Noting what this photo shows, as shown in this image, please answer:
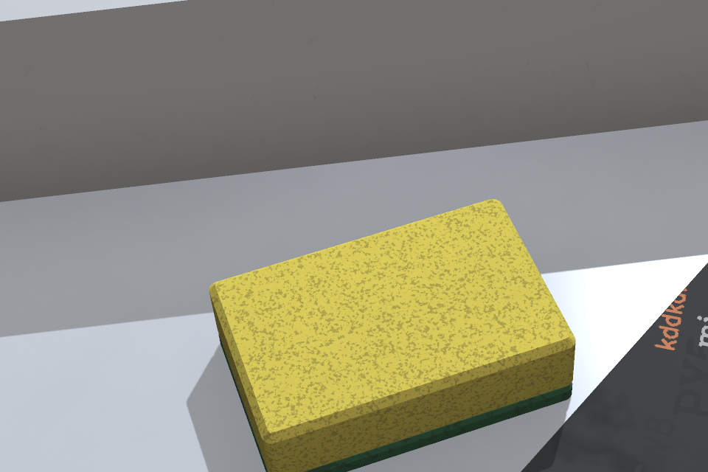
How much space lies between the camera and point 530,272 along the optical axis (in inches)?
17.12

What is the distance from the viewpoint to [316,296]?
0.43 meters

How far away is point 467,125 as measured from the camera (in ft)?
1.63

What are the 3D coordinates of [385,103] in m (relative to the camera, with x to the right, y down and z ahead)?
(0.010, -0.041, 0.486)

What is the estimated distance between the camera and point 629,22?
1.543 feet

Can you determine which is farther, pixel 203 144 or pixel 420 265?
pixel 203 144

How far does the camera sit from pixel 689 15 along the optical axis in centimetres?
47.1

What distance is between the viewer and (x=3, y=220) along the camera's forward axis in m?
0.50

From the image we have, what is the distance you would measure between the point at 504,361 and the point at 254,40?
0.405 feet

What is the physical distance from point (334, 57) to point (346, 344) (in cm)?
9.6

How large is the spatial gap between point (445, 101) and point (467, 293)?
81 millimetres

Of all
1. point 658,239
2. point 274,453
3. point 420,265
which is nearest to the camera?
point 274,453

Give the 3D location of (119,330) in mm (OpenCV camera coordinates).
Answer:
(-70, 28, 466)

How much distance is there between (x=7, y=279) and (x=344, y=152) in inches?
4.46

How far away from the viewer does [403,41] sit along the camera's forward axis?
1.533 ft

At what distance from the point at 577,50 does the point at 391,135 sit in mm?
65

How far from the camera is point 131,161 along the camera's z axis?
49.5cm

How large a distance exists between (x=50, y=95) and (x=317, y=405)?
133 mm

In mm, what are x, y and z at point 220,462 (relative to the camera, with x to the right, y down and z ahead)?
(-37, 63, 434)

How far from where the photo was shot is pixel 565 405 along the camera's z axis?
438 mm

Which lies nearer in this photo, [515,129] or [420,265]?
[420,265]

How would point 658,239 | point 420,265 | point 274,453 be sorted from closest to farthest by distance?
point 274,453 → point 420,265 → point 658,239
